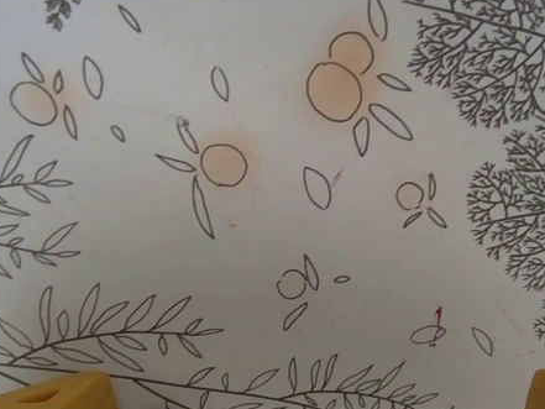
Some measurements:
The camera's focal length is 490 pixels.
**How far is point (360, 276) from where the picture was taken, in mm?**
95 millimetres

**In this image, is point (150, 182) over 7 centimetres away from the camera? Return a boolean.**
true

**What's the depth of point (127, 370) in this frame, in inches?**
3.8 inches

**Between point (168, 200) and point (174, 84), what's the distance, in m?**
0.021 metres

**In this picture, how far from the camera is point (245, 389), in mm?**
99 millimetres

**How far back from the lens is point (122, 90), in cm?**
8.9 centimetres

